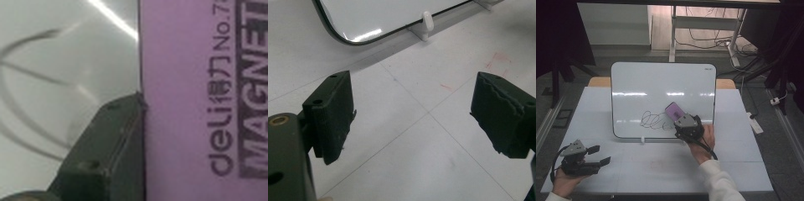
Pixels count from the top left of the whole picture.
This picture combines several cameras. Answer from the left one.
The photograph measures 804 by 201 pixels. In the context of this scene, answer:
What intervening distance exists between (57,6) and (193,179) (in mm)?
68

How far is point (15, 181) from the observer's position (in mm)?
136

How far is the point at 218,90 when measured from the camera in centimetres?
9.0

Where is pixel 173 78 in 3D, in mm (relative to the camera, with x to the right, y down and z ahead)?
(9, -5, 92)

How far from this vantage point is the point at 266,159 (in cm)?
8.8

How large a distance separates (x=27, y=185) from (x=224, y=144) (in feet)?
0.222

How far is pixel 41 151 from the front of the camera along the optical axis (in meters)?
0.133

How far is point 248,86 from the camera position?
3.47 inches

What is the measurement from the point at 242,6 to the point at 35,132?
0.073 m

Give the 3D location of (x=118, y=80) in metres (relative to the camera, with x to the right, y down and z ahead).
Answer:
(-0.004, -0.006, 0.127)

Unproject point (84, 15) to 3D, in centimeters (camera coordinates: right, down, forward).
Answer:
(-1.3, -2.4, 13.0)

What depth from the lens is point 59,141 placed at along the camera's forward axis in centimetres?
13.1

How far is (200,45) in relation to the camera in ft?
0.296

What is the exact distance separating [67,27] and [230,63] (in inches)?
2.31

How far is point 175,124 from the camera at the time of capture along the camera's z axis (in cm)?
9.2

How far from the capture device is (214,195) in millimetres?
91
